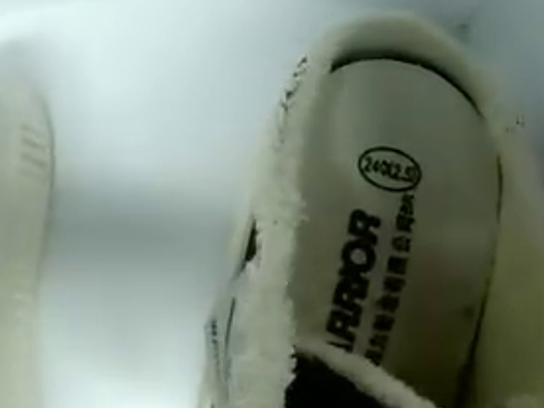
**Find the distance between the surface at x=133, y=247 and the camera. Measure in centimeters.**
Approx. 13.4 centimeters

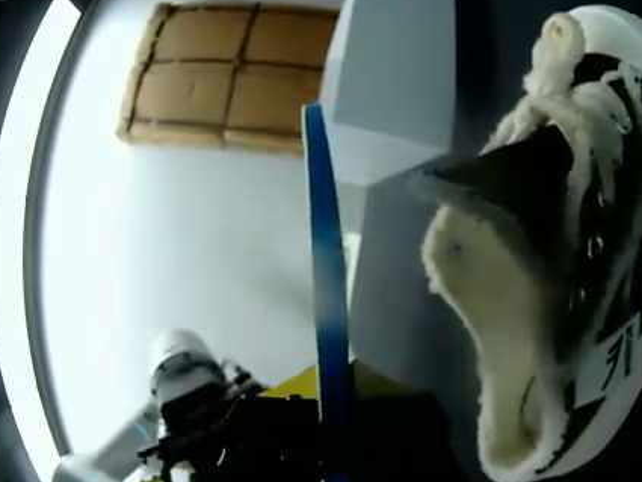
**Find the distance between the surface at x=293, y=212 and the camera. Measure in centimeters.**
Approx. 154.3 centimeters

